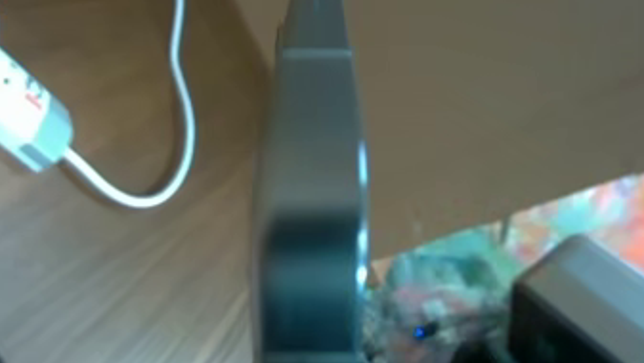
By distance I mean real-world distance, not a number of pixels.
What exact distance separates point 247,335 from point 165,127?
252mm

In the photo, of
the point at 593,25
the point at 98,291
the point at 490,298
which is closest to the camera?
the point at 98,291

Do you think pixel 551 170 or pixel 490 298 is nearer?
pixel 551 170

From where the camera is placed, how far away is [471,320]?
8.412ft

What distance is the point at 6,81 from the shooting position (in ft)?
1.608

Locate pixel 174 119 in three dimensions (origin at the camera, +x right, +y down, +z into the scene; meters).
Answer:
(-0.170, -0.072, 0.712)

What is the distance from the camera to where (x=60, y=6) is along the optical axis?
0.607m

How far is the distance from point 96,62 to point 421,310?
2184mm

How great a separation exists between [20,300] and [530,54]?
2.286 ft

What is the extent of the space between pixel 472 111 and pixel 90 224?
573mm

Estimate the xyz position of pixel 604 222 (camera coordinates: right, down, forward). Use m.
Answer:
(1.044, 0.151, 2.293)

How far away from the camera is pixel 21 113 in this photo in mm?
494

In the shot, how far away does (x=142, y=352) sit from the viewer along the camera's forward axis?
21.85 inches

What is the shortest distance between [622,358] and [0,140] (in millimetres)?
485

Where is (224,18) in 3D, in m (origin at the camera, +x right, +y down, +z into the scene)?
(-0.142, -0.239, 0.901)

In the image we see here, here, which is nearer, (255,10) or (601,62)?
(601,62)

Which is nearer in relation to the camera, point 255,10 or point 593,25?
point 593,25

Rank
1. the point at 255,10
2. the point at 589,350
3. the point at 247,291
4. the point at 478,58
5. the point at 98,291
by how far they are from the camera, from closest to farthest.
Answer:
the point at 589,350 < the point at 98,291 < the point at 247,291 < the point at 478,58 < the point at 255,10

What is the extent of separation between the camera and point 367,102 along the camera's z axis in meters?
0.945

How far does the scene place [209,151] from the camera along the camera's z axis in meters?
0.753

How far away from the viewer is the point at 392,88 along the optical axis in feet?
3.034

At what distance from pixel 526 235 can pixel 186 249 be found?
78.08 inches

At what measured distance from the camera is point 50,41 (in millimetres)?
582
